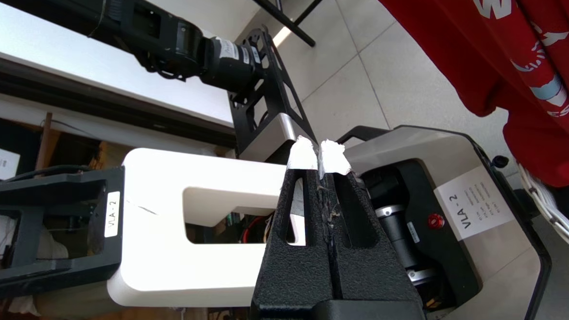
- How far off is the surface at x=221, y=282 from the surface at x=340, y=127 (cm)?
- about 92.9 cm
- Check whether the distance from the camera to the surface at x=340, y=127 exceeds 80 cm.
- yes
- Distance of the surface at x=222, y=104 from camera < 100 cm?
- no
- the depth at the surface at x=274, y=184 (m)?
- about 0.396 m
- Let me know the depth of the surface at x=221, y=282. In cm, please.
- about 28.9 cm
